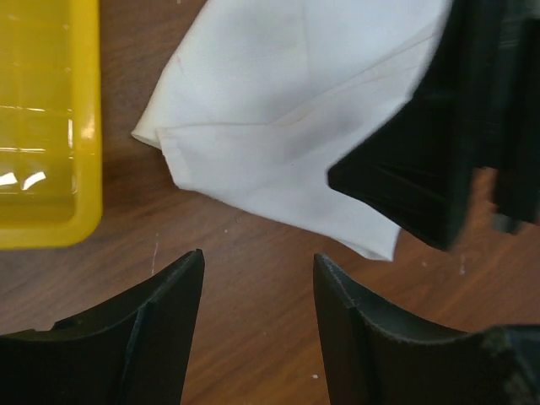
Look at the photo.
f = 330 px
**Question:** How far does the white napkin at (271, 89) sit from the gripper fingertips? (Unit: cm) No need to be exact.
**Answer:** 16 centimeters

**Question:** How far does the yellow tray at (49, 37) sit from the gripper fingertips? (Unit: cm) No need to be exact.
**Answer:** 19 centimeters

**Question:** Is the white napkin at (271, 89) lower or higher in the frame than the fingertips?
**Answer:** higher

